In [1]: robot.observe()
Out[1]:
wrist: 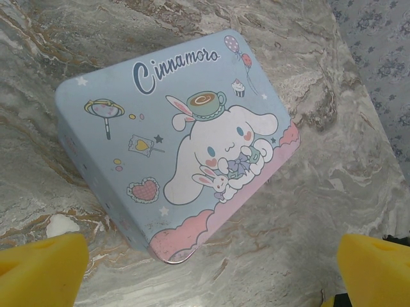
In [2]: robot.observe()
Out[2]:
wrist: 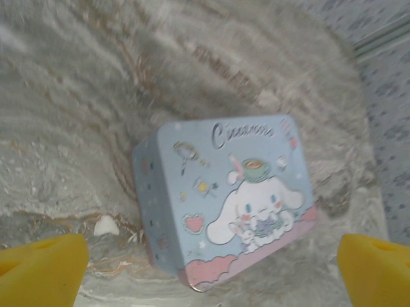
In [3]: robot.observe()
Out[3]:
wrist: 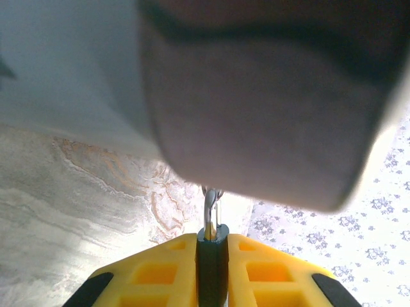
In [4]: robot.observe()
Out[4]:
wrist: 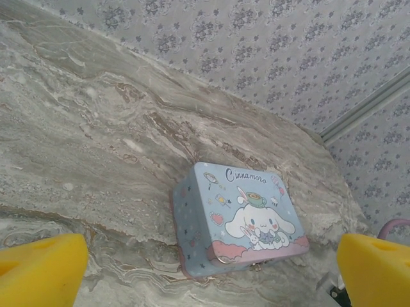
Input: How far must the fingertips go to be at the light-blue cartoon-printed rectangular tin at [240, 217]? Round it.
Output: 9 inches, roughly.
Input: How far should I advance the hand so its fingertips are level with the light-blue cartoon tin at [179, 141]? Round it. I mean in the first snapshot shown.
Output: Close to 4 inches.
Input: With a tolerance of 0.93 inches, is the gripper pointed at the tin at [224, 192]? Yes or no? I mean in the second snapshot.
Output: no
